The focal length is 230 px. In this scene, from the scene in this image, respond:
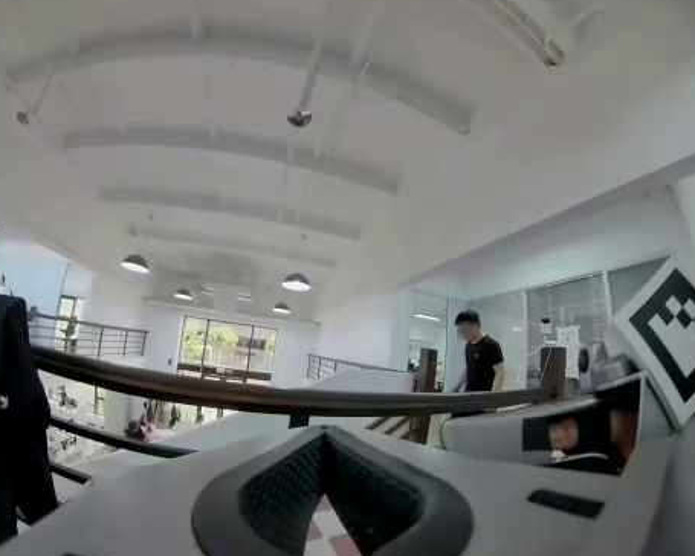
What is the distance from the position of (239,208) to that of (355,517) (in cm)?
445.4

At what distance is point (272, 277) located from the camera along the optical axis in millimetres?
5887

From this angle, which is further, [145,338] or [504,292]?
[145,338]

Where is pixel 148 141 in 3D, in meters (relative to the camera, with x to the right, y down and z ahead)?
(-2.584, -1.989, 2.305)

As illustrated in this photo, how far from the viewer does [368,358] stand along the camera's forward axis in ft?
12.128

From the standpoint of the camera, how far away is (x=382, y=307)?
11.850 ft

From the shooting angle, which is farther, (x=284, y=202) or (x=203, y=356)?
(x=203, y=356)

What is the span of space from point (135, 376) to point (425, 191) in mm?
3263

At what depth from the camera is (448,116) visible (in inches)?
82.54

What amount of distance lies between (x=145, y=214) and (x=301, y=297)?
4.174 m

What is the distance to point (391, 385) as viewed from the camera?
2108 millimetres

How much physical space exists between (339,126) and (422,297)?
2992 mm

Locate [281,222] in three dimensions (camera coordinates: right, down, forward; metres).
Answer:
(-1.186, -1.048, 4.135)

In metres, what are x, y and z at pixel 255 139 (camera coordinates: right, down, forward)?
(-1.126, -1.823, 2.682)

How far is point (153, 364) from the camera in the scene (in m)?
4.652

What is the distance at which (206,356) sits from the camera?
510.6 cm

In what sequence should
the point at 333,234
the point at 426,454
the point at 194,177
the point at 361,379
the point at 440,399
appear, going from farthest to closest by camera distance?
the point at 333,234 > the point at 194,177 > the point at 361,379 > the point at 440,399 > the point at 426,454

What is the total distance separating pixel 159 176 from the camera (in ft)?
9.699

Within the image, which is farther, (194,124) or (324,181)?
(324,181)

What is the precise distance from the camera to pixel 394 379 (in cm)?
214.2

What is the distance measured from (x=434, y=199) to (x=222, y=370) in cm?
594.7

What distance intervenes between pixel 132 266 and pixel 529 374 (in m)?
6.506

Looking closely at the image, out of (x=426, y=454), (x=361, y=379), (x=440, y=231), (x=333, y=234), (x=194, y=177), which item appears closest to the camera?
(x=426, y=454)
